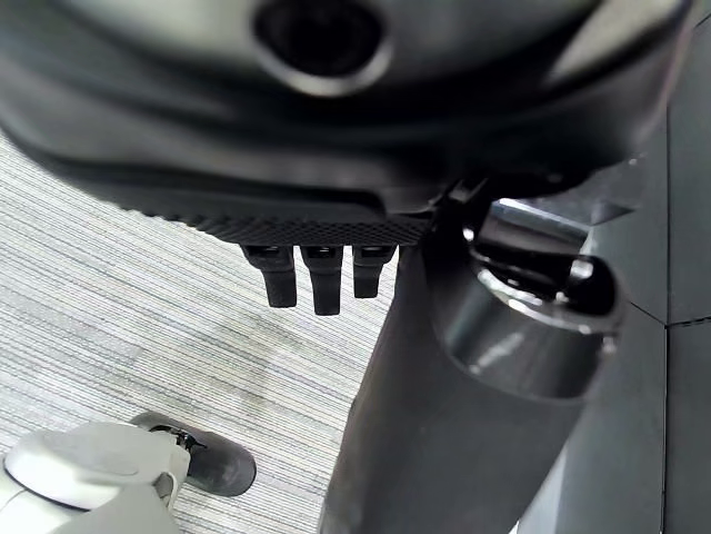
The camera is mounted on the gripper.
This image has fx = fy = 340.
<question>Estimate the camera's range to the surface at (539, 388).
1) 3 cm 2) 13 cm 3) 25 cm 4) 6 cm</question>
<answer>4</answer>
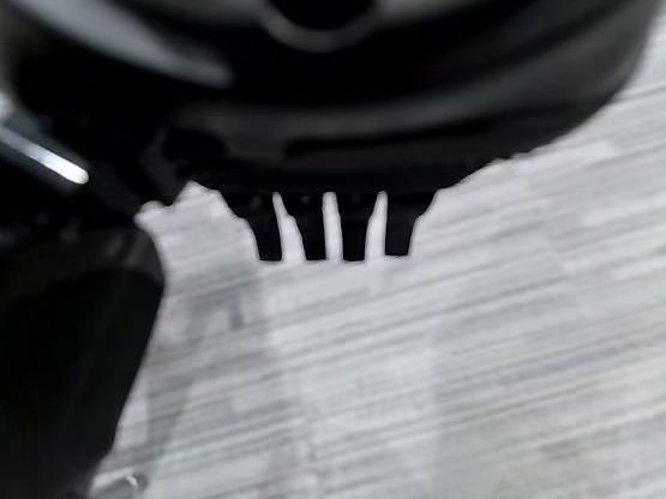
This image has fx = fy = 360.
<question>Estimate the camera's range to the surface at (370, 364).
1) 58 cm 2) 34 cm 3) 169 cm 4) 99 cm</question>
<answer>1</answer>
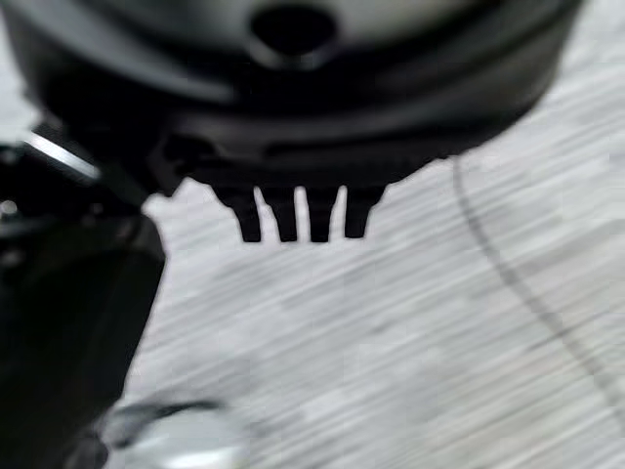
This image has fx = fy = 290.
<question>Estimate the camera's range to the surface at (318, 60).
1) 5 cm 2) 2 cm</question>
<answer>1</answer>
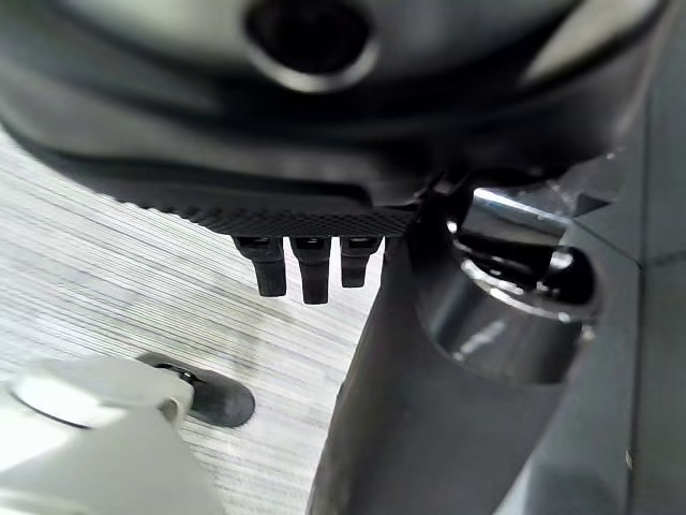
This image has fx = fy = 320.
<question>Estimate the camera's range to the surface at (177, 220).
1) 31 cm 2) 10 cm 3) 55 cm 4) 18 cm</question>
<answer>3</answer>
